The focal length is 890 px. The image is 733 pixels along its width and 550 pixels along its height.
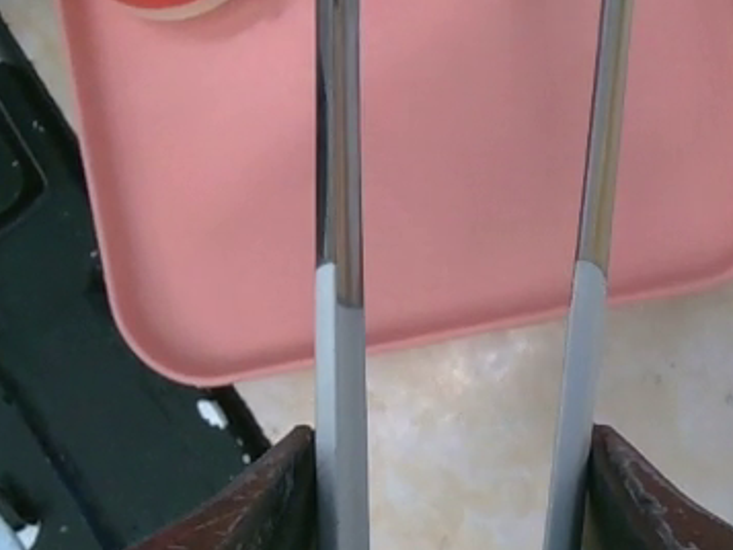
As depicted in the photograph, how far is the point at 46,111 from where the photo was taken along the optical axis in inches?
13.15

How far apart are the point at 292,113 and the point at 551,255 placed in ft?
0.32

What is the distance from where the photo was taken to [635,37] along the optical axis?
270 mm

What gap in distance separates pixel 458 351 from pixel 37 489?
156mm

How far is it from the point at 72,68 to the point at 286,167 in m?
0.08

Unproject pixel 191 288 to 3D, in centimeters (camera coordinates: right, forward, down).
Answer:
(-5.7, 31.0, 0.5)

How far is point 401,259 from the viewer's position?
0.29m

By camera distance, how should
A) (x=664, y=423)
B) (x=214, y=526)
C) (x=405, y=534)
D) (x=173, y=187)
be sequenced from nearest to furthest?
(x=214, y=526) < (x=664, y=423) < (x=405, y=534) < (x=173, y=187)

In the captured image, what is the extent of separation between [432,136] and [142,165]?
10.1 centimetres

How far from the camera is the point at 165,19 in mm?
299

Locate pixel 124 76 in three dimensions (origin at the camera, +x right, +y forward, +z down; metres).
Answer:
(-0.081, 0.318, -0.067)

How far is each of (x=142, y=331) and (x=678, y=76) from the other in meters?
0.19

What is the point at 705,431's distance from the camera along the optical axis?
10.32 inches

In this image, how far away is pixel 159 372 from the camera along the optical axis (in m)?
0.31

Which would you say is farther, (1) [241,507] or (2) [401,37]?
(2) [401,37]

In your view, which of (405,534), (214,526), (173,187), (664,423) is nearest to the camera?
(214,526)

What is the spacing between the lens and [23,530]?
1.052 ft

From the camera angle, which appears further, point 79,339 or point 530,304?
point 79,339

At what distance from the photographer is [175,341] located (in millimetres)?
308

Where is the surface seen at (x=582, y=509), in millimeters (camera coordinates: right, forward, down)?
(33, 130, 35)

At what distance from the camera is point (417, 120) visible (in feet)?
0.95

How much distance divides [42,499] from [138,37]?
0.16m

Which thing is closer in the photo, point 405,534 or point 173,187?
point 405,534
